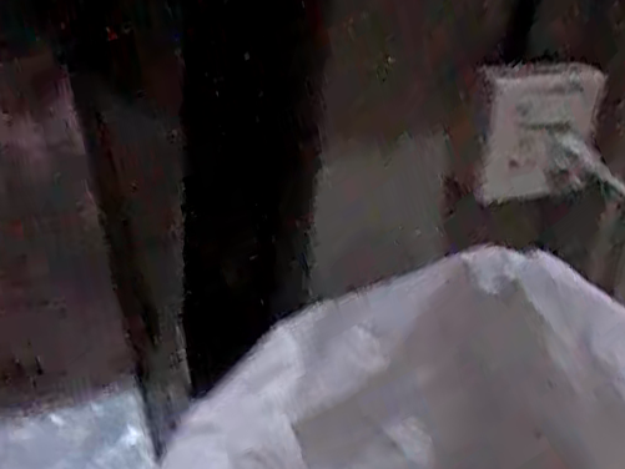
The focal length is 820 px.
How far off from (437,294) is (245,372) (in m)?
0.13

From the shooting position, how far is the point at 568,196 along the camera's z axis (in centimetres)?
58.0

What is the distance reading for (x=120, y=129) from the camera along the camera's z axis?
0.39 m

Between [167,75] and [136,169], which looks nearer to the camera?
[167,75]

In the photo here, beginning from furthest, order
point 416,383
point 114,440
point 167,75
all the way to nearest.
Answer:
point 114,440 > point 416,383 > point 167,75

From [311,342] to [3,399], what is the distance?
0.32m

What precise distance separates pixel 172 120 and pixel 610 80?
0.965 ft

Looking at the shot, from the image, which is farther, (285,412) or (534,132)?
(534,132)

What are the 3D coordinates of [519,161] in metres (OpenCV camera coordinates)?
(0.140, -0.049, 0.553)

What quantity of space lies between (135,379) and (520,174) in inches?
14.22

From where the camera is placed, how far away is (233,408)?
47.3 cm

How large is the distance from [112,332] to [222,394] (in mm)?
191

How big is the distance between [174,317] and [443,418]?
0.765 ft

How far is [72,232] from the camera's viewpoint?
0.52 metres

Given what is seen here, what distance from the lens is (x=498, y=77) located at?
499mm

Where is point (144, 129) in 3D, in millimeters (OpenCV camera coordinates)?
(-84, -52, 407)

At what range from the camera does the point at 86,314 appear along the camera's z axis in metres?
0.62

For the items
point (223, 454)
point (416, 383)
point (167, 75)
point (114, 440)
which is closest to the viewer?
point (167, 75)

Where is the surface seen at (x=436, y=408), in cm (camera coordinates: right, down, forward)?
(8.1, 11.4, 53.7)

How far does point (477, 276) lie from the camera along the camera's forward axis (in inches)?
18.15

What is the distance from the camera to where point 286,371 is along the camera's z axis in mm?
496

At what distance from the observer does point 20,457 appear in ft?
2.13
